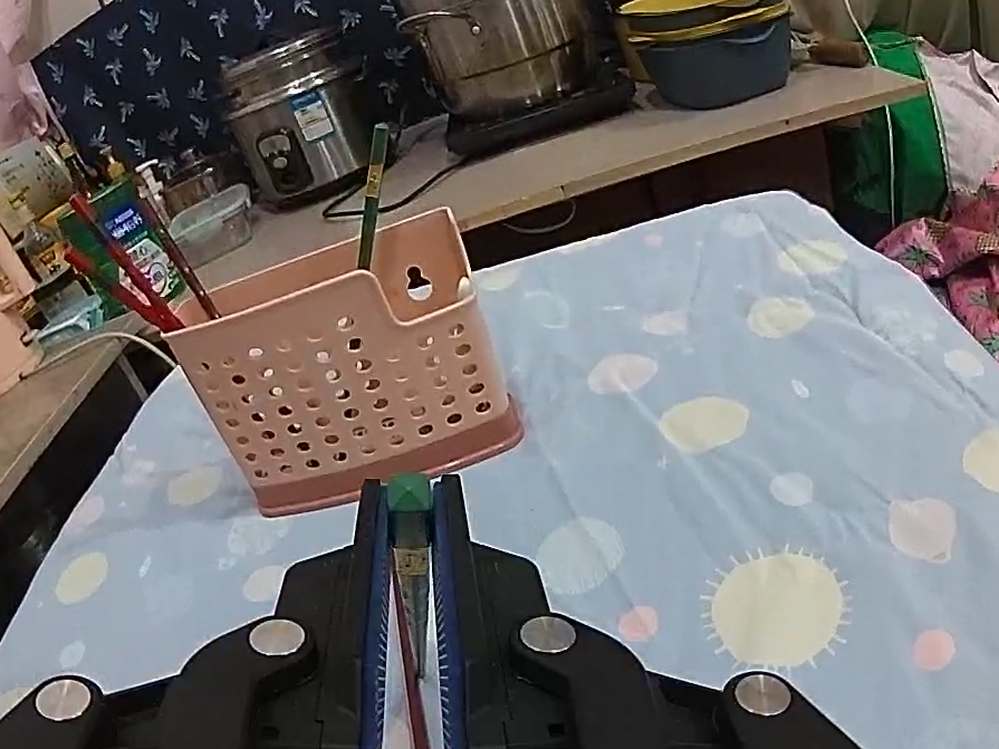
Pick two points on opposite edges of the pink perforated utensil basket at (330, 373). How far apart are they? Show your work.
Actual span ~ 17.8 cm
Edge pixels: (211, 417), (486, 326)
Span in the image = sqrt((486 - 211)**2 + (417 - 326)**2) = 290 px
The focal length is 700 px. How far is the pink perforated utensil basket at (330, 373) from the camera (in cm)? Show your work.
Distance from the camera = focal length * actual span / span in the image = 700 * 17.8 / 290 = 43.0 cm
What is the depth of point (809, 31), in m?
1.00
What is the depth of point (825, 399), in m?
0.35
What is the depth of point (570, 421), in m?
0.42
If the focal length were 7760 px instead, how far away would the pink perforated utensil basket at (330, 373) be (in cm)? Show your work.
Distance from the camera = focal length * actual span / span in the image = 7760 * 17.8 / 290 = 476.3 cm
